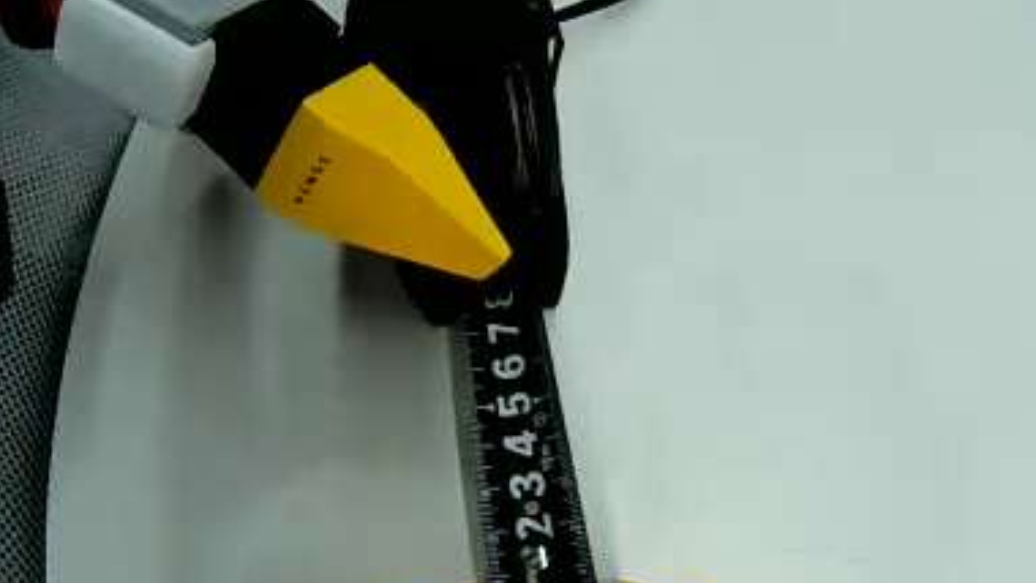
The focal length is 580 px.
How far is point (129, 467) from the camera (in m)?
0.147
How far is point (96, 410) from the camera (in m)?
0.158
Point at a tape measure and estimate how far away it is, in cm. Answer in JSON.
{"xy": [532, 548], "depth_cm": 11.1}
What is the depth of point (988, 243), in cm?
16.4
